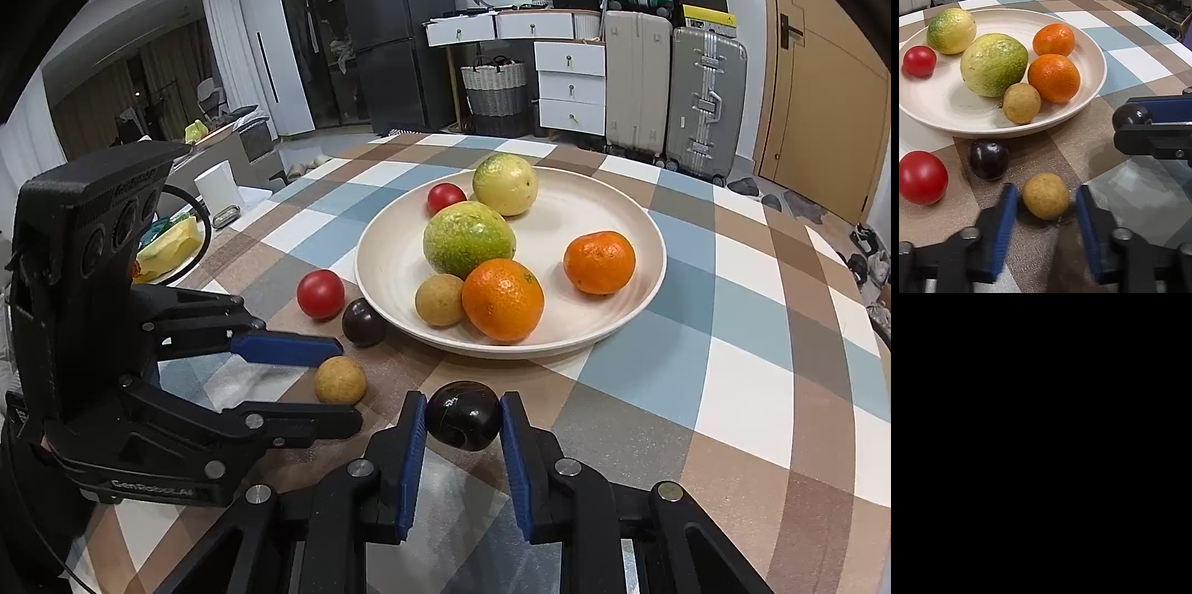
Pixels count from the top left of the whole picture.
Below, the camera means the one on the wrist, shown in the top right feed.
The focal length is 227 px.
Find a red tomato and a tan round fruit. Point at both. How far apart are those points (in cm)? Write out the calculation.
Red tomato: pixel (921, 177), depth ≈ 10.3 cm
Tan round fruit: pixel (1046, 201), depth ≈ 10.9 cm
Difference across the image ≈ 6.6 cm
Depth difference = 10.9 - 10.3 = 0.6 cm
Total distance = √(difference across the image² + depth difference²) = √(6.6² + 0.6²) = 6.6 cm
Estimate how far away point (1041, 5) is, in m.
0.344
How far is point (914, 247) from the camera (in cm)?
6.5
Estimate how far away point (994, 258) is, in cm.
7.0
